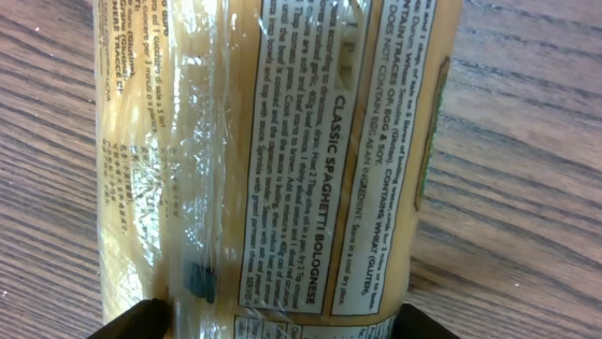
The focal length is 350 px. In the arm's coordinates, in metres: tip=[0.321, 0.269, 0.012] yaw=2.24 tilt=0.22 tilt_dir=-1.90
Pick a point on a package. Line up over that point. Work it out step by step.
Package: pixel (269, 96)
Going straight down, the gripper lands at: (278, 320)
Offset right in the image: about 0.000 m
Offset up in the image: about 0.059 m
Image right, in the arm's axes = (cos(yaw), sin(yaw)) = (cos(2.24), sin(2.24)) = (-0.620, 0.784)
Image up, in the arm's axes = (-sin(yaw), cos(yaw)) = (-0.784, -0.620)
Move = offset right * image right + offset up * image up = 0.000 * (-0.620, 0.784) + 0.059 * (-0.784, -0.620) = (-0.046, -0.037) m
New position = tip + move = (0.321, 0.269) + (-0.046, -0.037) = (0.275, 0.232) m
Length of the move = sqrt((-0.046)^2 + (-0.037)^2) = 0.059 m
Lined up before the move (within 0.02 m)? 0.059 >= 0.02, so no
